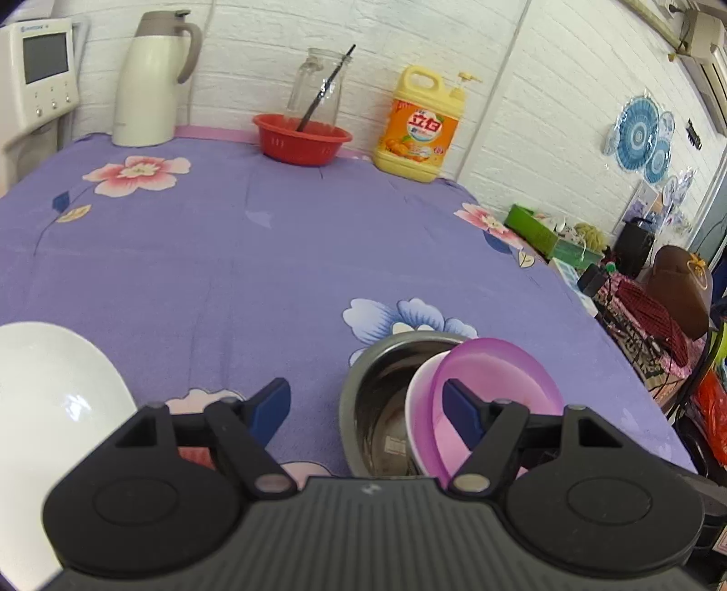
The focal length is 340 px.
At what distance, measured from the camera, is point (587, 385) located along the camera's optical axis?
11.81 inches

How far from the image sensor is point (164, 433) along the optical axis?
0.235ft

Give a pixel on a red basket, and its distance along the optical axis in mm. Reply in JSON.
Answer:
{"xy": [302, 141], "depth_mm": 493}

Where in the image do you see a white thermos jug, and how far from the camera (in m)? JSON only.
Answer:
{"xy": [150, 77], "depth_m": 0.375}

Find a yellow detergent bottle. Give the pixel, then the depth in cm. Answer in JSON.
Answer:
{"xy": [423, 127], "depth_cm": 60.3}

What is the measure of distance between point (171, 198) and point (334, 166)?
0.328 metres

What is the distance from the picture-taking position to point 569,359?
0.327 m

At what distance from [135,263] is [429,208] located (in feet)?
1.434

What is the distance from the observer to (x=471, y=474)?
0.063 metres

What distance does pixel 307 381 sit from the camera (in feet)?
0.689

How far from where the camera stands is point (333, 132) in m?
0.568

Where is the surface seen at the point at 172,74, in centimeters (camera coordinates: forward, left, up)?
(40.1, 34.5, 38.7)

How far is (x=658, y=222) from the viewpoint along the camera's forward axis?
116.9cm

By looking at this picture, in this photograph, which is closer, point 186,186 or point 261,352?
point 261,352

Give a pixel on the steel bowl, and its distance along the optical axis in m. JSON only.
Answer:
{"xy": [377, 400], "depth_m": 0.191}

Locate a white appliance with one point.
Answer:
(37,68)

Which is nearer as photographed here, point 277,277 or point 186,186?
point 277,277

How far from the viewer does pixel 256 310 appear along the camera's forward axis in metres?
0.244

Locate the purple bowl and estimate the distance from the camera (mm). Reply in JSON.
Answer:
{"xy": [500, 373], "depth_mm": 176}

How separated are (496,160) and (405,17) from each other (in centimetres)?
44.7

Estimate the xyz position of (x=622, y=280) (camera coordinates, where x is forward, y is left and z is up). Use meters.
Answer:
(0.907, -0.820, 0.072)

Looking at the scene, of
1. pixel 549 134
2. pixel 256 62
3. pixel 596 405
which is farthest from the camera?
pixel 549 134

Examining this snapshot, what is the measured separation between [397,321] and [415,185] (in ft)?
1.416
